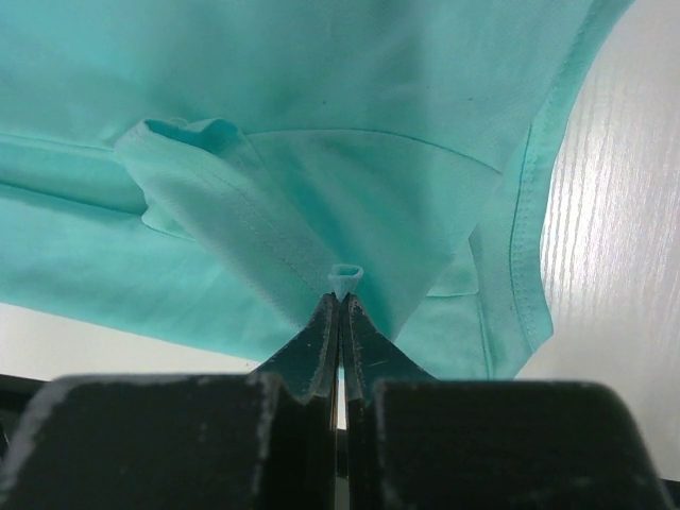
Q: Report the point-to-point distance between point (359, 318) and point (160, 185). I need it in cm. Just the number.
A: 12.5
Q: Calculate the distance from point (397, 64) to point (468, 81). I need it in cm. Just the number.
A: 3.3
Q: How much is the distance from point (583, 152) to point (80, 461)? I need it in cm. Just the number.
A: 20.9
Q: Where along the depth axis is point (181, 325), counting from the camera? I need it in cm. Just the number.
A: 27.1
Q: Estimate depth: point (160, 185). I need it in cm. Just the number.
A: 18.9
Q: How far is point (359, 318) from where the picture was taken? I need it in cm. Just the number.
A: 11.6
